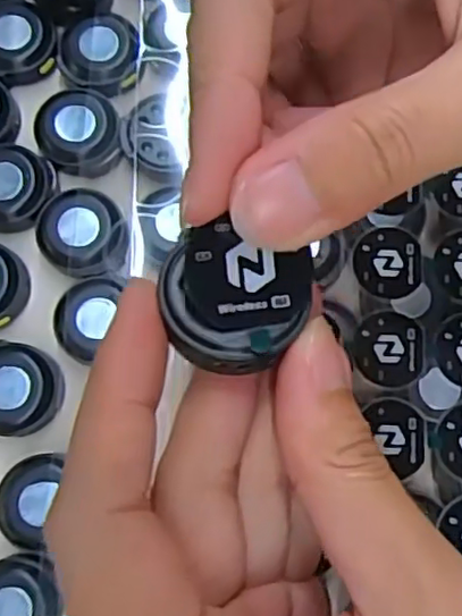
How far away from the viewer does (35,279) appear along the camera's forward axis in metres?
0.247

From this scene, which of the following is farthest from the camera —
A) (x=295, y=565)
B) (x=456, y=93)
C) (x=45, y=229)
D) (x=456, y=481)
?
(x=45, y=229)

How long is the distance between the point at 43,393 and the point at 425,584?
14.7 centimetres

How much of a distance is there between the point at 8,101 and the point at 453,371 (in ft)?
0.598

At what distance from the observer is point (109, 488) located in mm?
119

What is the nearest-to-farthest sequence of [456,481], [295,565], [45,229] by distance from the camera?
[295,565], [456,481], [45,229]

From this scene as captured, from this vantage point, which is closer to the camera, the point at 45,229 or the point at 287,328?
the point at 287,328

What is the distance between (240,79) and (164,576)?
83 millimetres

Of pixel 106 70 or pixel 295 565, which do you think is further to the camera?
pixel 106 70

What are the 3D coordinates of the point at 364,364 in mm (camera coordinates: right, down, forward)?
(44, 18, 228)

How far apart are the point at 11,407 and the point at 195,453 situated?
0.112 meters

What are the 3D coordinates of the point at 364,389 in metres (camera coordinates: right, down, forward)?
(0.043, 0.026, 0.227)

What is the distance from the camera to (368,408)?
22.5cm

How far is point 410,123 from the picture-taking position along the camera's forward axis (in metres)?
0.120

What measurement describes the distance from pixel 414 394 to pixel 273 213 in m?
0.121

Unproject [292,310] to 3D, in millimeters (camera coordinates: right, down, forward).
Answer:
(12, 0, 136)

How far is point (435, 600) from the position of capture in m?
0.119

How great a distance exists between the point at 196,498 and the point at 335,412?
0.030 m

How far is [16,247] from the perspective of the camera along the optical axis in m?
0.251

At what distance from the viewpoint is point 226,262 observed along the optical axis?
0.132 metres

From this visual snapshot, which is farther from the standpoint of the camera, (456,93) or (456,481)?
(456,481)

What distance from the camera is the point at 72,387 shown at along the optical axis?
244 mm

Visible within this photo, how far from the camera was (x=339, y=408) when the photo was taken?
0.136 m
